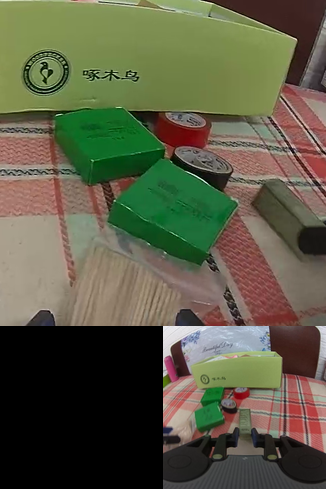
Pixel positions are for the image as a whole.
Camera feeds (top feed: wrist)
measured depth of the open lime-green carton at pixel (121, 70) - 0.286 m
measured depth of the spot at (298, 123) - 0.427 m
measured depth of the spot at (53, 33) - 0.247 m
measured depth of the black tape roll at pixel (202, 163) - 0.268 m
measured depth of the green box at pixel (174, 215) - 0.214 m
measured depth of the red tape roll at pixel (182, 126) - 0.310 m
